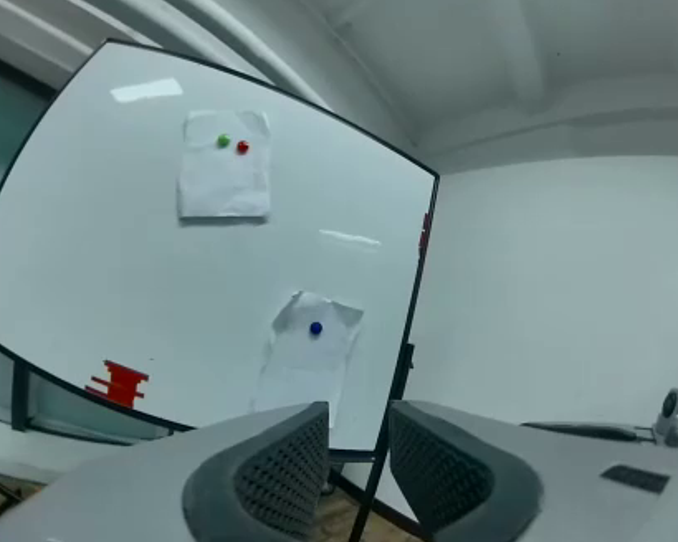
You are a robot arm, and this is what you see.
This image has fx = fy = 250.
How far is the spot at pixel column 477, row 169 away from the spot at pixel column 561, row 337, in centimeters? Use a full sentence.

The actual distance between the spot at pixel column 477, row 169 and the spot at pixel column 561, row 337 is close to 139 centimetres.

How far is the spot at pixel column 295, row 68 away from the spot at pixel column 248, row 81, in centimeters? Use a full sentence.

The actual distance between the spot at pixel column 295, row 68 and the spot at pixel column 248, row 81 is close to 126 centimetres.

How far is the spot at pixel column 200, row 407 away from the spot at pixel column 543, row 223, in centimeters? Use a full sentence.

The actual distance between the spot at pixel column 200, row 407 and the spot at pixel column 543, row 223 is close to 182 centimetres.

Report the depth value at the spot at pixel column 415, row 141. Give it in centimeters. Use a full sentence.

The picture puts the spot at pixel column 415, row 141 at a depth of 238 centimetres.

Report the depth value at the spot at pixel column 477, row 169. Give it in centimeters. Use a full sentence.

The depth at the spot at pixel column 477, row 169 is 174 centimetres.

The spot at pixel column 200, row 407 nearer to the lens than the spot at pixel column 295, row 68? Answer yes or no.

Yes

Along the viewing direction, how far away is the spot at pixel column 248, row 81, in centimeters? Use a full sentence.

The camera sees the spot at pixel column 248, row 81 at a depth of 60 centimetres.

